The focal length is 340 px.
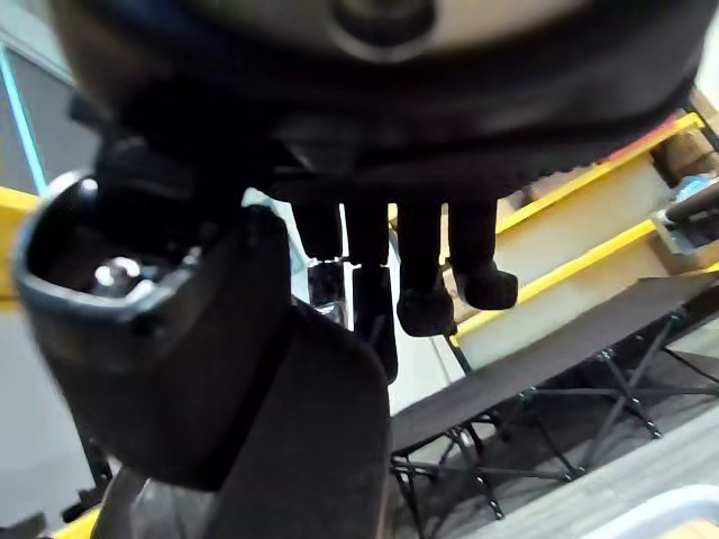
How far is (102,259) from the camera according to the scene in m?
0.050

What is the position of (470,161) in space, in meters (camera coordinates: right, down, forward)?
(0.018, -0.020, 0.059)

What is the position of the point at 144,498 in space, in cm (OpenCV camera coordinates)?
(-4.1, 4.0, 6.0)

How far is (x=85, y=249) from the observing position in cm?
5.0

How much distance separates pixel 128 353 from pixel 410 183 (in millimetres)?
54

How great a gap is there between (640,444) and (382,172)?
5.070 feet

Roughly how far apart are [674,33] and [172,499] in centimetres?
9.9

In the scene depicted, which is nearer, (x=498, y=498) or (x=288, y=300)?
(x=288, y=300)

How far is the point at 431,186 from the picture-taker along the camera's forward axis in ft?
0.224

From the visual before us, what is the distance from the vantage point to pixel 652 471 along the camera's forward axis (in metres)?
1.017

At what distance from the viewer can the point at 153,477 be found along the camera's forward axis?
0.179 feet

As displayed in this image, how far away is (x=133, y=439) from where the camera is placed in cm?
5.1

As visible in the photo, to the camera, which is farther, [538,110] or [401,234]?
[401,234]

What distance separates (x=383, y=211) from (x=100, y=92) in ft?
0.256

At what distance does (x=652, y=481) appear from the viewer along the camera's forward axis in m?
0.982

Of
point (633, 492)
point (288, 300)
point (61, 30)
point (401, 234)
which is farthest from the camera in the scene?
point (633, 492)

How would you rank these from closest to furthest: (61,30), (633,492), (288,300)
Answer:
(61,30), (288,300), (633,492)

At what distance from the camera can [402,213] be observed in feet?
0.350

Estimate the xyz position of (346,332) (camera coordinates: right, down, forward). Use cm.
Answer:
(-0.5, 1.1, 6.9)

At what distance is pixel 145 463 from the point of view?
0.174ft

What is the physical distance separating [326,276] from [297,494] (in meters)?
0.074

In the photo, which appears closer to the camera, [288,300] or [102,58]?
[102,58]
